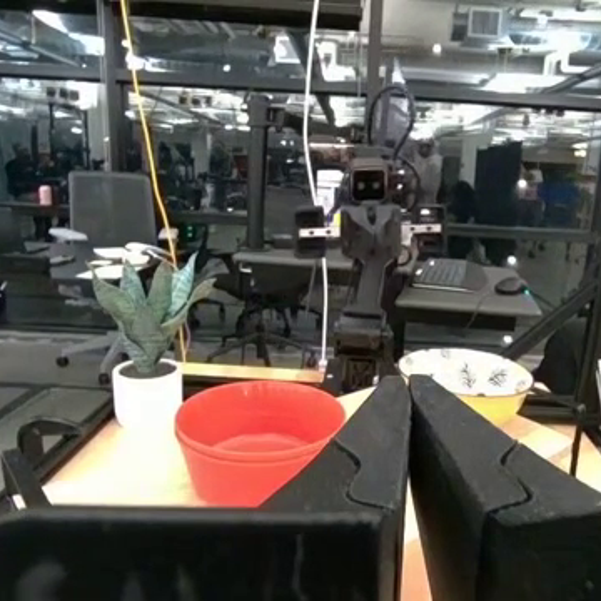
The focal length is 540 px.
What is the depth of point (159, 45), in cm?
350.3
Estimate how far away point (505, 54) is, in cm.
362.2
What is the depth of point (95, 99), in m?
3.581
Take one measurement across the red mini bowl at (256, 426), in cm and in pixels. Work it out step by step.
Real span ~ 12.0 cm
Edge pixels: (185, 462), (342, 412)
Apparent span = sqrt((342 - 185)**2 + (462 - 412)**2) = 165 px
